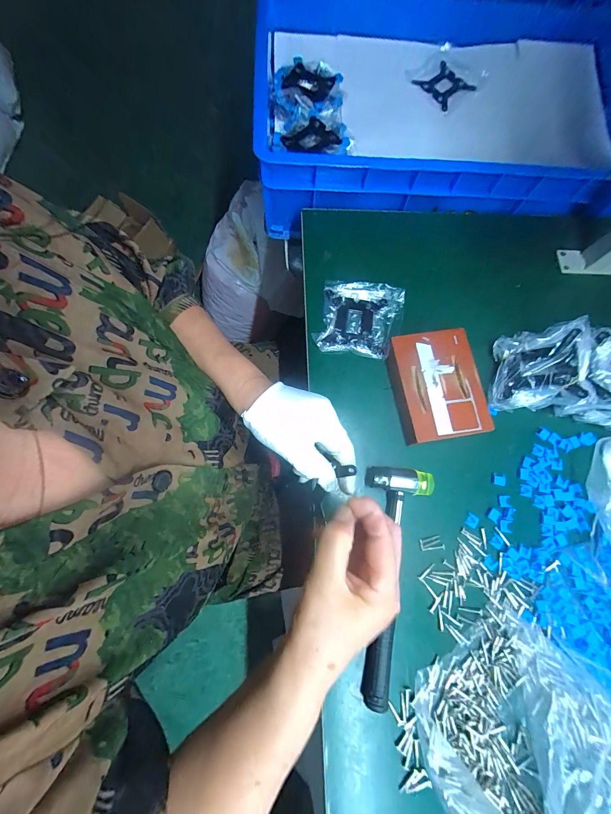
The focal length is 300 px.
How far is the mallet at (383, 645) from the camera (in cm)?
33.9
